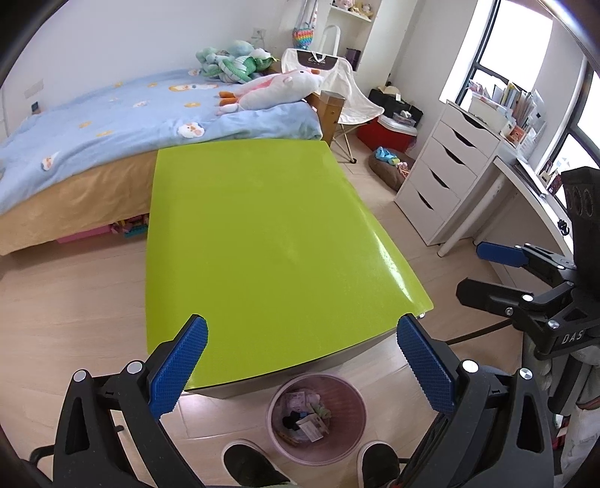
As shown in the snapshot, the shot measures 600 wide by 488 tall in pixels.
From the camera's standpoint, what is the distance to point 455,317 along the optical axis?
85.5 centimetres

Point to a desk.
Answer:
(525, 187)

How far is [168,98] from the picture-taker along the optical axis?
2.403 ft

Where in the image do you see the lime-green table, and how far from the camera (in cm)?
(270, 240), 38.8 cm

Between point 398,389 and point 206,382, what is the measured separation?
65.6cm

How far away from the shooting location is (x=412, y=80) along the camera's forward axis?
1341 mm

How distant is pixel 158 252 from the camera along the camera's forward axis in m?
0.329

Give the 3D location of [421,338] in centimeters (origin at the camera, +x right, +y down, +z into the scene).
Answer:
(5.0, 3.6, 8.4)

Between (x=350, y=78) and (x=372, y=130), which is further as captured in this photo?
(x=372, y=130)

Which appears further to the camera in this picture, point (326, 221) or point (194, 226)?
point (326, 221)

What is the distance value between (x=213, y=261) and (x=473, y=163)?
1047 millimetres

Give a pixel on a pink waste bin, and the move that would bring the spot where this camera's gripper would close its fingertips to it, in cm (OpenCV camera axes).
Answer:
(317, 417), offset (3.8, 38.1, 35.3)

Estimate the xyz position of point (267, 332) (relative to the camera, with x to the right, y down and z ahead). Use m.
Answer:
(-0.047, 0.103, 0.291)

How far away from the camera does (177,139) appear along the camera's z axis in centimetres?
51.3

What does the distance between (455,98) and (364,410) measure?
2.075 metres

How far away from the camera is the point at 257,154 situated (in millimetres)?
551

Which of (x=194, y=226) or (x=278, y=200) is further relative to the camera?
(x=278, y=200)

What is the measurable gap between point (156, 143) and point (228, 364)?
593 millimetres

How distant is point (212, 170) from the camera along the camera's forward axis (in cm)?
47.5

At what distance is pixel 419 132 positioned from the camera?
4.969ft
